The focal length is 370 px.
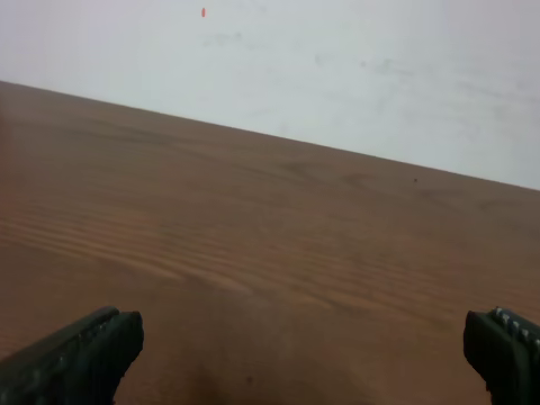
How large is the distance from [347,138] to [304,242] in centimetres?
27.7

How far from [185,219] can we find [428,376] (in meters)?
0.270

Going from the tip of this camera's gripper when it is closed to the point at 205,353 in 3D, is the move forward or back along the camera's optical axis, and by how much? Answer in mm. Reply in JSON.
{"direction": "forward", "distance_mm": 172}

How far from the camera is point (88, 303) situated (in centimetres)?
29.4

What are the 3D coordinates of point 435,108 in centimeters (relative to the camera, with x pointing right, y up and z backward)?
(26.2, 14.8, -55.2)

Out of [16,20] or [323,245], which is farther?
[16,20]

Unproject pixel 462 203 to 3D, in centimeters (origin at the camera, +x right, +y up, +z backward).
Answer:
(28.1, -0.1, -50.5)

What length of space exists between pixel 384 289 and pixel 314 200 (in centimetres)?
15.6

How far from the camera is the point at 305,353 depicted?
27.4 cm

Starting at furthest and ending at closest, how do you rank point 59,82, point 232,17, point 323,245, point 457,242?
point 59,82 > point 232,17 > point 457,242 > point 323,245

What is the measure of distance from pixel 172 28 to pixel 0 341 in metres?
0.466

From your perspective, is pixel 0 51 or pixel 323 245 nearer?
pixel 323 245

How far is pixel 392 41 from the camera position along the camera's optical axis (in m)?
0.514

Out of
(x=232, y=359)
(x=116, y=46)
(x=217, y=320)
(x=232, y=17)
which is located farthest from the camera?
(x=116, y=46)

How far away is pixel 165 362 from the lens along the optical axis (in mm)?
258

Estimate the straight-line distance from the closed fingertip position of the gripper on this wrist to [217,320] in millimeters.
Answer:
212

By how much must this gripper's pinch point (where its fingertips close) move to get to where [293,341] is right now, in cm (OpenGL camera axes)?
(1.0, -7.4, -18.8)

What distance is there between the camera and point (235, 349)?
27.3 cm

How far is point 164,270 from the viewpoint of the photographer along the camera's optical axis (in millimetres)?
331

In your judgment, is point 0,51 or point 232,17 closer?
point 232,17

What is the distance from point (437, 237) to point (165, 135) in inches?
16.02

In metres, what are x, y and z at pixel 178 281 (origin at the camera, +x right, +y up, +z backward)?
(-0.078, -0.068, -0.322)

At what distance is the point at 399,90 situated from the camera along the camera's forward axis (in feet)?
1.796

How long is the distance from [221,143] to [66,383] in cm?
50.7

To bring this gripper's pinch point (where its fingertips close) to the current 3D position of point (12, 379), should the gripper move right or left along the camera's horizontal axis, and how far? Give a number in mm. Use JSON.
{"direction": "left", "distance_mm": 52}

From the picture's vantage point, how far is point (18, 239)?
34.3cm

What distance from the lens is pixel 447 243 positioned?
1.363ft
